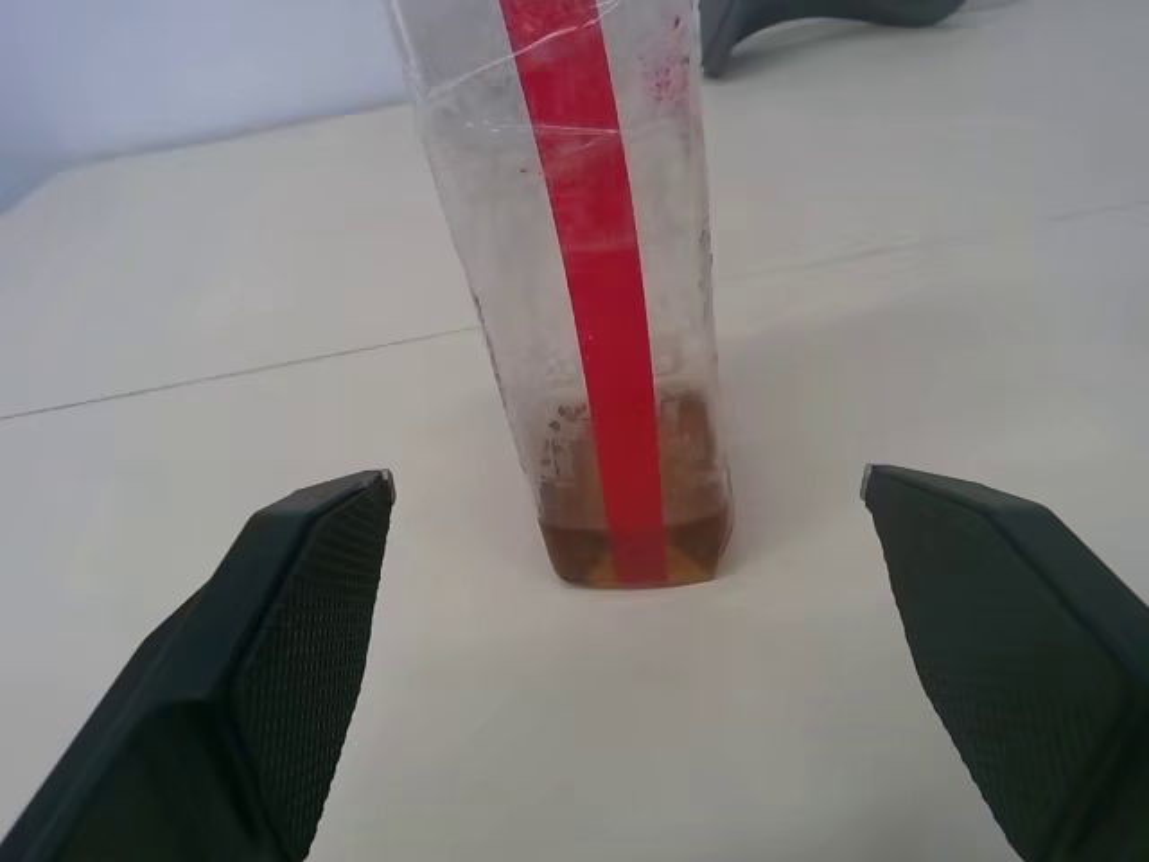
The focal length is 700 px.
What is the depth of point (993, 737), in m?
0.074
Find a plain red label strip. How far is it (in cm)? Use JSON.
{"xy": [557, 35], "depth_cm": 10.4}
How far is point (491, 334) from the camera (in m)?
0.139
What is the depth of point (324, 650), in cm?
7.3
